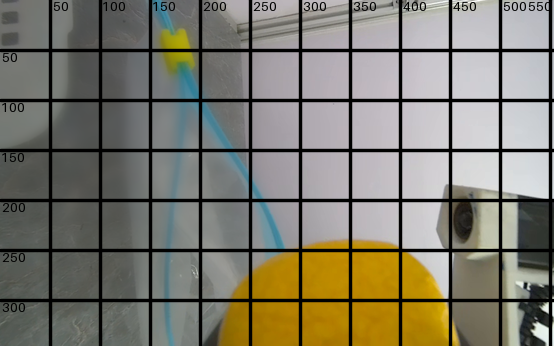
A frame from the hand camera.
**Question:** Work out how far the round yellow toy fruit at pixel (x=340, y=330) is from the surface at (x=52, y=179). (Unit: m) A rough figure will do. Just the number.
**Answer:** 0.30

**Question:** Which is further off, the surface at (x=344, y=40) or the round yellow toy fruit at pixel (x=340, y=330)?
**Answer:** surface at (x=344, y=40)

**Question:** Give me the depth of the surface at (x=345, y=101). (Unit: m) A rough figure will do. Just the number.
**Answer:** 0.67

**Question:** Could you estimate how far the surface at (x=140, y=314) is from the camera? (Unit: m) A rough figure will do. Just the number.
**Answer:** 0.37

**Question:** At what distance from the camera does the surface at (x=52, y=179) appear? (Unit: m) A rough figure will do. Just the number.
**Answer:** 0.29

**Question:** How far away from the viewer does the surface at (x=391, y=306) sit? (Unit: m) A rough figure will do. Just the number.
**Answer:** 0.07

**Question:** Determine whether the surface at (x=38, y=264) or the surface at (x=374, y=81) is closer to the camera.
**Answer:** surface at (x=38, y=264)

